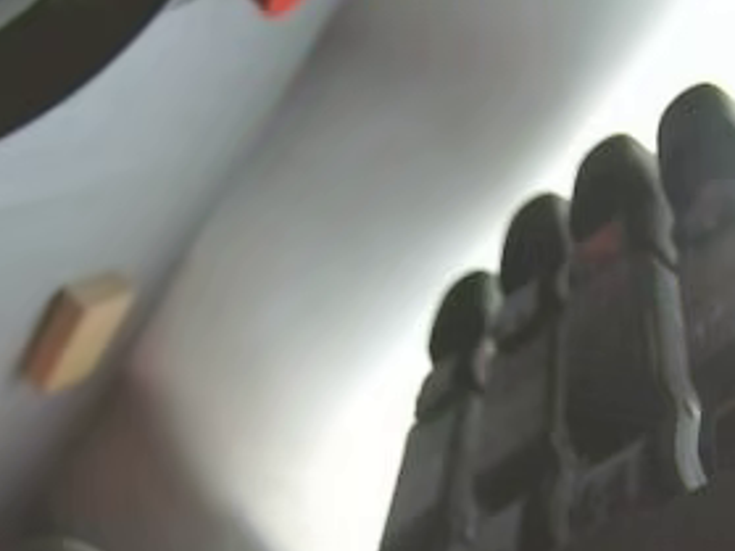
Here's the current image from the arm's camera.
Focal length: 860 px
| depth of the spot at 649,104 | 0.340 m. |
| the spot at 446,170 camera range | 0.385 m. |
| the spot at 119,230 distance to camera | 0.385 m. |
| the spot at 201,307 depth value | 0.464 m. |
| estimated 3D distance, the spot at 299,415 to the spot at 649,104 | 0.234 m. |
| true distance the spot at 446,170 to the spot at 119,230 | 0.140 m. |
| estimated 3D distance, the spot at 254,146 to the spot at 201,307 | 0.093 m. |
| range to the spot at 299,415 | 0.460 m. |
